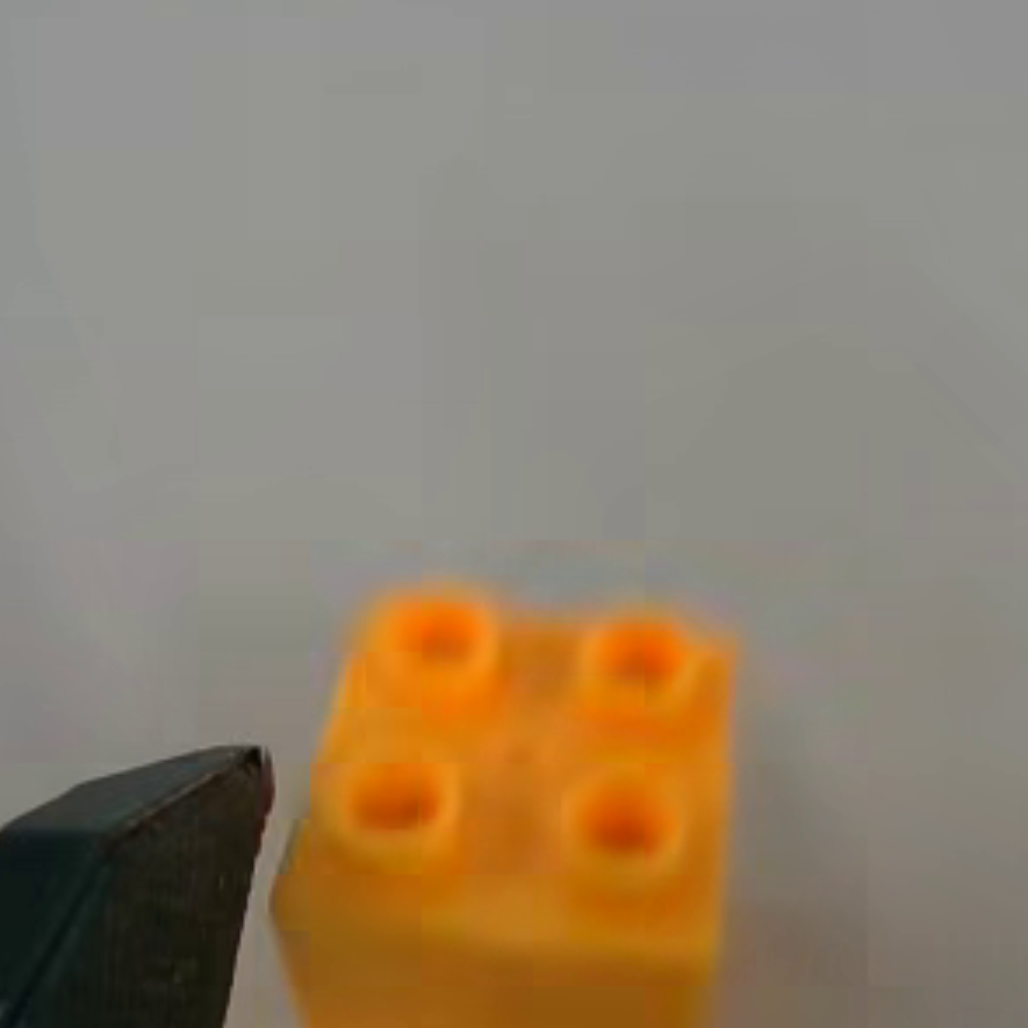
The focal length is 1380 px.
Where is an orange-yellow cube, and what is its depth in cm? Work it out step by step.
Pixel: (520, 883)
Edge pixels: (289, 839), (722, 911)
Span in the image = √((722 − 289)² + (911 − 839)²) = 439 px
Real span ≈ 3.2 cm
Distance from the camera = focal length × real span / span in the image = 1380 × 3.2 / 439 = 10.1 cm
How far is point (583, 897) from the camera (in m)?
0.10
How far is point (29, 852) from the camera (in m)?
0.07
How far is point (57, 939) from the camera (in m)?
0.07
